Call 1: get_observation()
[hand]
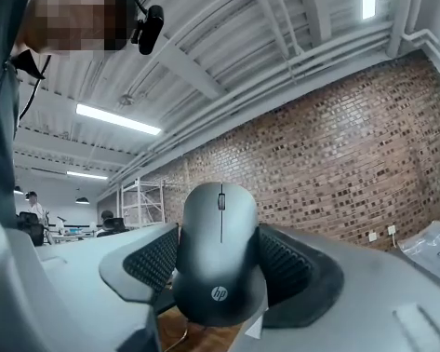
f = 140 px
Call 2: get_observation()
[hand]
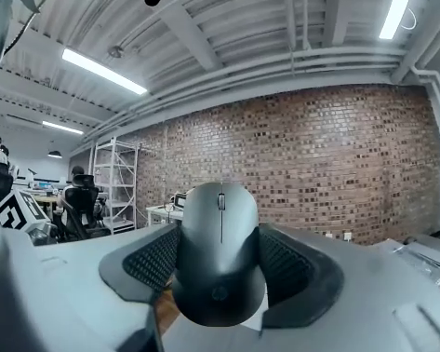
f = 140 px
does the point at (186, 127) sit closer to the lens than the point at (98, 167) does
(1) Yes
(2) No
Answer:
(1)
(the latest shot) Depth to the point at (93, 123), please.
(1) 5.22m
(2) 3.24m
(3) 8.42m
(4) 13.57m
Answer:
(2)
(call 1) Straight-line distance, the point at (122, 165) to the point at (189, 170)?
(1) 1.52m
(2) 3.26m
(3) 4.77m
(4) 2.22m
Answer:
(4)
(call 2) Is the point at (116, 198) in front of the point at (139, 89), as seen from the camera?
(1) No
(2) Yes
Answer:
(1)
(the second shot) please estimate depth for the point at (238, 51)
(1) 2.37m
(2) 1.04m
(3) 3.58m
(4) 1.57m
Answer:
(4)
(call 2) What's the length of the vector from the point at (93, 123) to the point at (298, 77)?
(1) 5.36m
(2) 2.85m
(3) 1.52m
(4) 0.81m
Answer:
(1)
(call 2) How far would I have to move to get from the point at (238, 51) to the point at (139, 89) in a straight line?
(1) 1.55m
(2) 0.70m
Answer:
(1)
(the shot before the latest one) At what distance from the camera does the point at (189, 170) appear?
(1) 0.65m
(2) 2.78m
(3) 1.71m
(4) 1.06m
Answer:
(2)
